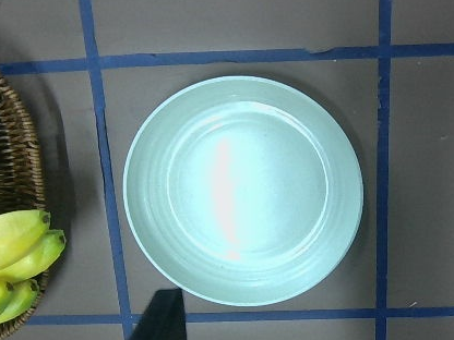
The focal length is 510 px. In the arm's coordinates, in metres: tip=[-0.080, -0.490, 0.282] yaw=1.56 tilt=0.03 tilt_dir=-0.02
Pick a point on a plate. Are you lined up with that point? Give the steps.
Plate: at (242, 182)
Spot straight below the gripper: (322, 146)
Gap right in the picture ≈ -0.069 m
Gap up in the picture ≈ -0.032 m
Picture right, in the arm's axes = (cos(yaw), sin(yaw)) = (cos(1.56), sin(1.56)) = (0.011, 1.000)
Picture up, in the arm's axes = (-sin(yaw), cos(yaw)) = (-1.000, 0.011)
Move = gap right · picture right + gap up · picture up = -0.069 · (0.011, 1.000) + (-0.032) · (-1.000, 0.011) = (0.031, -0.069) m
Target = tip + move = (-0.080, -0.490) + (0.031, -0.069) = (-0.049, -0.559) m
Distance to move = √(0.031² + (-0.069)²) = 0.076 m
Lined up (within 0.02 m)? 0.076 ≥ 0.02, so no
